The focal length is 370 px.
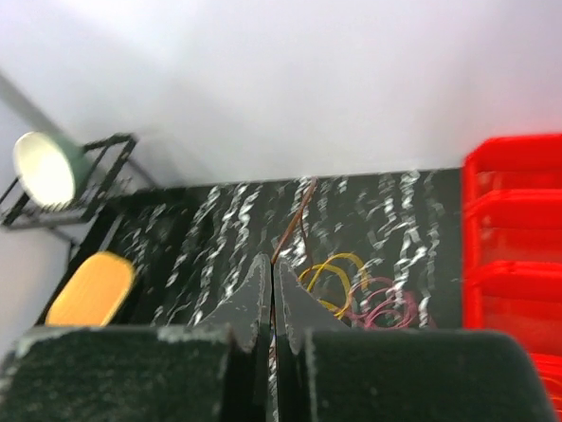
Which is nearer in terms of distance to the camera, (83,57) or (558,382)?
(558,382)

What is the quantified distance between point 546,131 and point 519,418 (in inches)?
28.02

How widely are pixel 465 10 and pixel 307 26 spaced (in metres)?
0.207

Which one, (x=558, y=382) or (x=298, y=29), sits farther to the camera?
(x=298, y=29)

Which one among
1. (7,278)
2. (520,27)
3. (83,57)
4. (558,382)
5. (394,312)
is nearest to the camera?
(558,382)

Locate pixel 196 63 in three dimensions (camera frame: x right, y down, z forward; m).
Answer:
(-0.143, -0.250, 0.628)

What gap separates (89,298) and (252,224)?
15.48 inches

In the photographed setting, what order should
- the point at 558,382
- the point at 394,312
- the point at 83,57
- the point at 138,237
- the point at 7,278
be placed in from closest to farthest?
the point at 558,382, the point at 394,312, the point at 83,57, the point at 7,278, the point at 138,237

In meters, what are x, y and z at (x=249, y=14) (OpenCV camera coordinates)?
(-0.045, -0.284, 0.538)

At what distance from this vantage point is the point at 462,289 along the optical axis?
0.571 m

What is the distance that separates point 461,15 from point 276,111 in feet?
1.057

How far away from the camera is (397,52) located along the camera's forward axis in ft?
1.772

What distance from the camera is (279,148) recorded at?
765 mm

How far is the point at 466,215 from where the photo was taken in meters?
0.600

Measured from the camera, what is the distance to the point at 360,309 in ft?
1.998

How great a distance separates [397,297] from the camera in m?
0.599

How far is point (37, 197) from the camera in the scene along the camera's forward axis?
2.411 feet

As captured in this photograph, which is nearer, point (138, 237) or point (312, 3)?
point (312, 3)

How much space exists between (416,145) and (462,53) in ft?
0.621

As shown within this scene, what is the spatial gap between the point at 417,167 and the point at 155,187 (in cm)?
66.2

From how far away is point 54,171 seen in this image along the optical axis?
2.397 ft

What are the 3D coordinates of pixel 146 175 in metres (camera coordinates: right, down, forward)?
(-0.350, -0.091, 0.961)

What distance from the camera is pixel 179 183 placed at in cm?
96.1
